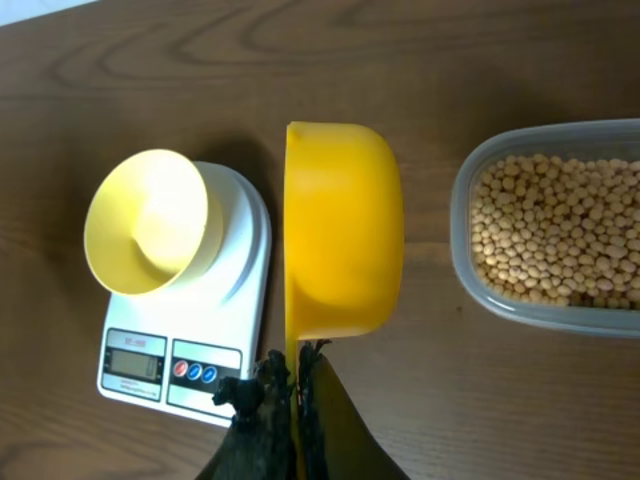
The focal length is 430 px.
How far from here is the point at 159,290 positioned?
30.4 cm

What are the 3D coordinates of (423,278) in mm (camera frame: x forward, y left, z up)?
(339, -78, -29)

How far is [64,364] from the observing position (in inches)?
16.27

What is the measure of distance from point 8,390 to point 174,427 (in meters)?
0.21

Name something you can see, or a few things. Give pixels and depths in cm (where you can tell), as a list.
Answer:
- clear tub (462, 272)
- bright yellow scoop (342, 247): 9.5 cm

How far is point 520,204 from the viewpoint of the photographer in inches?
11.00

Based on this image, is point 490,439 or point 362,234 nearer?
point 362,234

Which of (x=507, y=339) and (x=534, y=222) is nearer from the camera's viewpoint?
(x=534, y=222)

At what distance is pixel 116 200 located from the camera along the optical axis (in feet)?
1.18

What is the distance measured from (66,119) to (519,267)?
0.52 m

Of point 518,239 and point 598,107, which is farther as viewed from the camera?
point 598,107

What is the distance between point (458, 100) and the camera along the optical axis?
368 millimetres

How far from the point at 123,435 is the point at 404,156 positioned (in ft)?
1.15

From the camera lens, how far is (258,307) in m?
0.35

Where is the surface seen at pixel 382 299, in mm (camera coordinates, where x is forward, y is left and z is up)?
(97, -13, -13)

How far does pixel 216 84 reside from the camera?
0.45m

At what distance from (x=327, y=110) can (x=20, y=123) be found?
0.42 meters

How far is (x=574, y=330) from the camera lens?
248 millimetres
